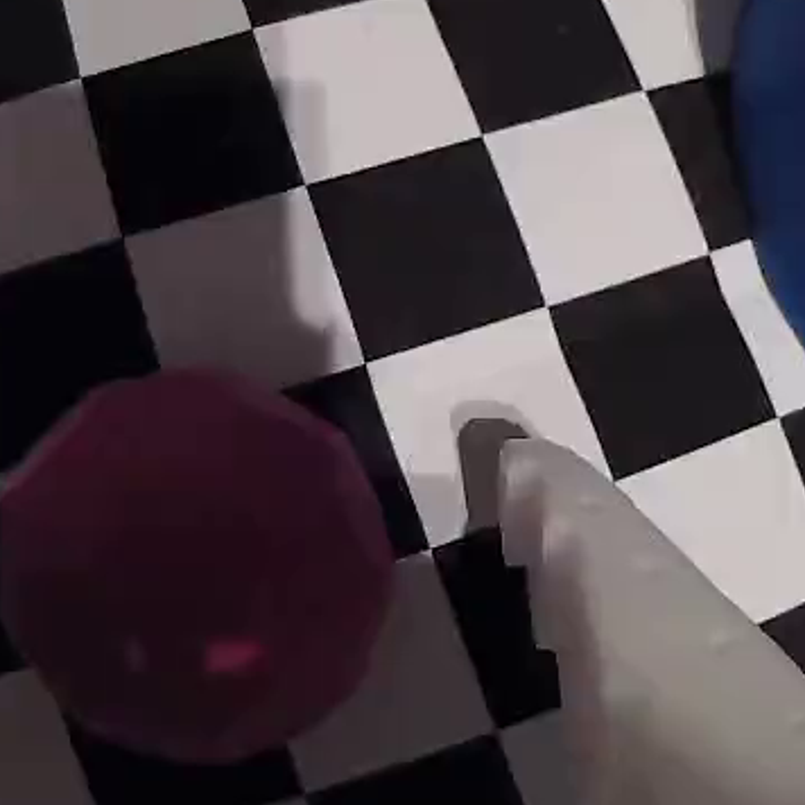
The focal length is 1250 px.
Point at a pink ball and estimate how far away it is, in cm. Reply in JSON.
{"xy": [197, 550], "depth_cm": 9.1}
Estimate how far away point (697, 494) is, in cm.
12.5
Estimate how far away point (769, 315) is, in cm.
13.2
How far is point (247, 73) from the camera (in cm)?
13.6
